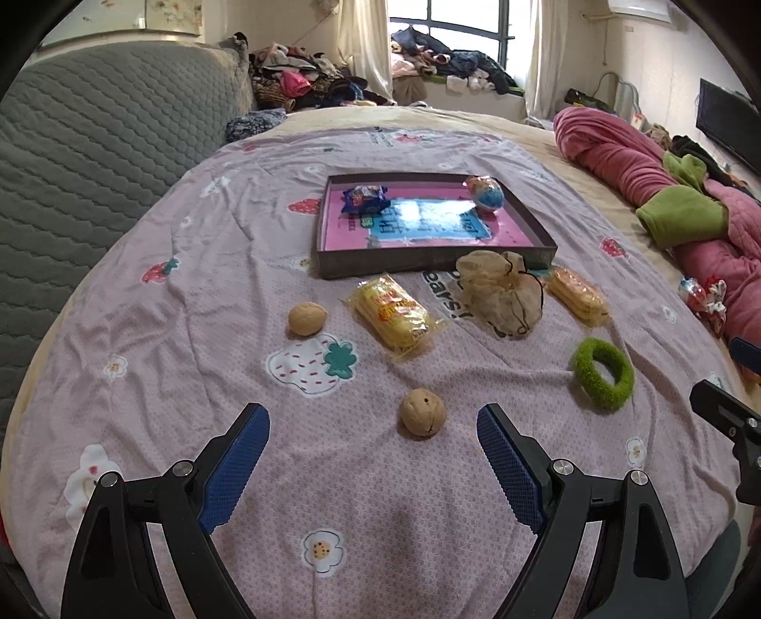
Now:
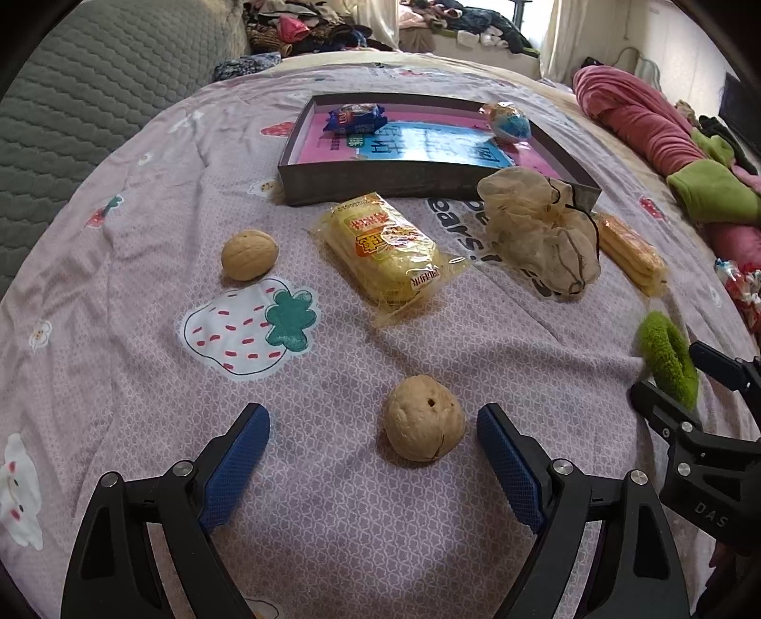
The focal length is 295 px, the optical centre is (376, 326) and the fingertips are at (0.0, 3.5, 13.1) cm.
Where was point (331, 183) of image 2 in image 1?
[355, 263]
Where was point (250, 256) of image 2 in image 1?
[311, 320]
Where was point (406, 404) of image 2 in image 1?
[412, 401]
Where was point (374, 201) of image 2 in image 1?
[387, 282]
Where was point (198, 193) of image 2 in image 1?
[251, 265]
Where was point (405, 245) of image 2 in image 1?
[409, 313]
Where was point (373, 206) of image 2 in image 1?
[387, 286]
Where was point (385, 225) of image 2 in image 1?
[396, 300]
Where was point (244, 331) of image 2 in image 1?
[310, 367]
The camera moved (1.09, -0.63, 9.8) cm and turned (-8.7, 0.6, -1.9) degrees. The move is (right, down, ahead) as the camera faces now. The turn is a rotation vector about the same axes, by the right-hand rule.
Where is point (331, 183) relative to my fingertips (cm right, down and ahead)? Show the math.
In image 1: (355, 263)
Lens distortion: too large to triangulate
Depth ≈ 20.5 cm
Right of the camera ≈ -3.4 cm
Down from the camera ≈ -11.0 cm
From the fingertips = (right, down, depth) − fingertips = (-3.4, -11.0, 20.5) − (0.0, 3.5, 13.1) = (-3.4, -14.5, 7.4) cm
Would the fingertips close on that exact spot? no
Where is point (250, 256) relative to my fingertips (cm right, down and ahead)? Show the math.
In image 1: (311, 320)
Lens distortion: too large to triangulate
Depth ≈ 15.0 cm
Right of the camera ≈ -7.0 cm
Down from the camera ≈ -3.9 cm
From the fingertips = (right, down, depth) − fingertips = (-7.0, -3.9, 15.0) − (0.0, 3.5, 13.1) = (-7.0, -7.4, 1.9) cm
Would the fingertips close on that exact spot? no
